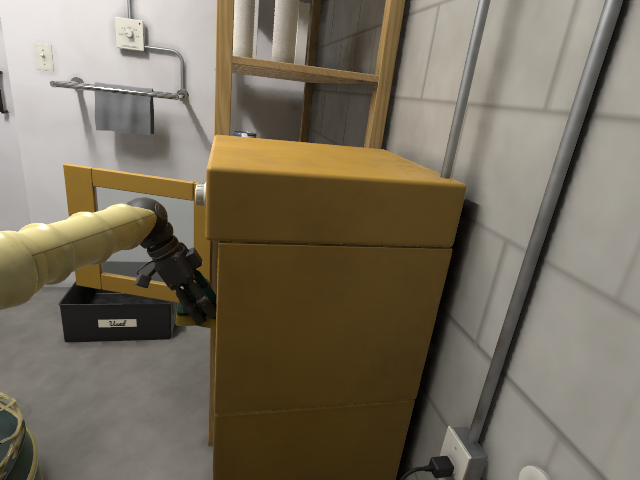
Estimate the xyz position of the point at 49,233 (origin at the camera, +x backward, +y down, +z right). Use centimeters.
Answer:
(-51.3, -0.8, -35.0)

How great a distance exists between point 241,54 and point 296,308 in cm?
80.5

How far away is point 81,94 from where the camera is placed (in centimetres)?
193.0

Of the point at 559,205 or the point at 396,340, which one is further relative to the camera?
the point at 396,340

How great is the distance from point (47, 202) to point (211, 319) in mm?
1733

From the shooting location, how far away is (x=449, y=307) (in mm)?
792

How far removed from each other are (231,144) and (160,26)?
1477 millimetres

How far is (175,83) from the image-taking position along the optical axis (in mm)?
1999

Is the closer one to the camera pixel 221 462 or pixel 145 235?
pixel 145 235

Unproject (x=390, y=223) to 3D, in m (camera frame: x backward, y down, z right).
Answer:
(-0.683, -0.028, 0.121)

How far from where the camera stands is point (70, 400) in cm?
150.1

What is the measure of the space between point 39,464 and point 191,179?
4.651ft

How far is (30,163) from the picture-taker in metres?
1.990

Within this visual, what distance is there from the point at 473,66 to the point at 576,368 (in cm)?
48.1

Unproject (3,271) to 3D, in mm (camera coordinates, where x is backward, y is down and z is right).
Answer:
(-432, 34, -344)

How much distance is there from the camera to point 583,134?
0.507 meters

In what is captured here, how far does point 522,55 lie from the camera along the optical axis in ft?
2.020

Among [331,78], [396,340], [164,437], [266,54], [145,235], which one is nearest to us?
[145,235]

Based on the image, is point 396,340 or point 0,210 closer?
point 396,340

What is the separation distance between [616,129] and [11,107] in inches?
96.45

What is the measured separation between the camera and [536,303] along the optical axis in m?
0.574

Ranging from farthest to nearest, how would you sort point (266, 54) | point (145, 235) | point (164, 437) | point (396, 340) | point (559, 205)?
point (266, 54)
point (164, 437)
point (396, 340)
point (145, 235)
point (559, 205)

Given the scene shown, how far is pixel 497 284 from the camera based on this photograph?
657 mm
